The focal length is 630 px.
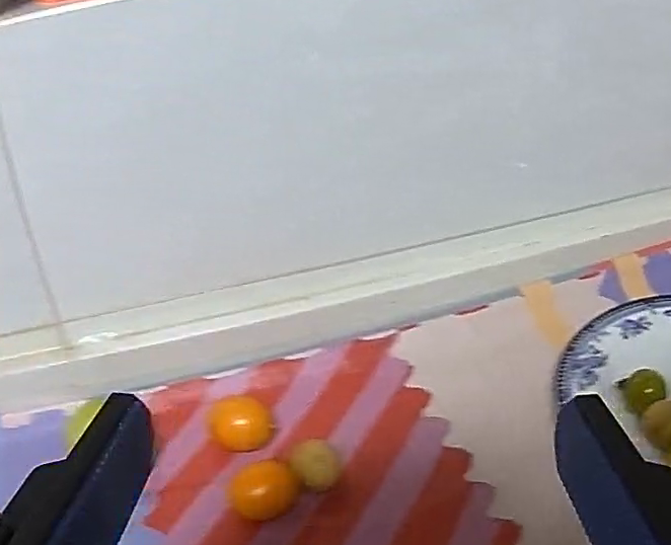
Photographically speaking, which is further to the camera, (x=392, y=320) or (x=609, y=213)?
(x=609, y=213)

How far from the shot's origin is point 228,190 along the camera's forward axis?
1.143 feet

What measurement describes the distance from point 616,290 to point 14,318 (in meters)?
0.42

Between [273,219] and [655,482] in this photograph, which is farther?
[273,219]

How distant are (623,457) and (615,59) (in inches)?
14.70

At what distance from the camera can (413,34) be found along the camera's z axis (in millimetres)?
332

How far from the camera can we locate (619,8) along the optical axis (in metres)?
0.36

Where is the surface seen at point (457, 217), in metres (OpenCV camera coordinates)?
(0.081, -0.036, 0.406)

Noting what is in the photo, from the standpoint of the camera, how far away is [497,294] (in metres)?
0.43

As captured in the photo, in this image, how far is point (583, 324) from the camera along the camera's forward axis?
0.41 meters

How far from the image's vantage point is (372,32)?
0.33m

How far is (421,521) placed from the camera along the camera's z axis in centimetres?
29.4

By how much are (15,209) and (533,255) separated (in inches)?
13.27

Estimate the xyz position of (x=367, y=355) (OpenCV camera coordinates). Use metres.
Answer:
(0.020, 0.053, 0.397)

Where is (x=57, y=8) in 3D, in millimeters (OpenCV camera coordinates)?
(-141, -130, 270)

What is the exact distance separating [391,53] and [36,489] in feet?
1.01

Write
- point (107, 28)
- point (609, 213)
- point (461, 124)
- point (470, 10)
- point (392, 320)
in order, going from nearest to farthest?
point (107, 28), point (470, 10), point (461, 124), point (392, 320), point (609, 213)

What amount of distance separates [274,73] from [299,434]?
0.20 m

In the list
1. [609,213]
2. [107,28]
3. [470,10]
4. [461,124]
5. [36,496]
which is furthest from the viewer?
[609,213]

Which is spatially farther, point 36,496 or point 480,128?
point 480,128

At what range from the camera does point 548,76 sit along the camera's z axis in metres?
0.37

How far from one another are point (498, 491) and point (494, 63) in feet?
0.81

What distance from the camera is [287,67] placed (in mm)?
322
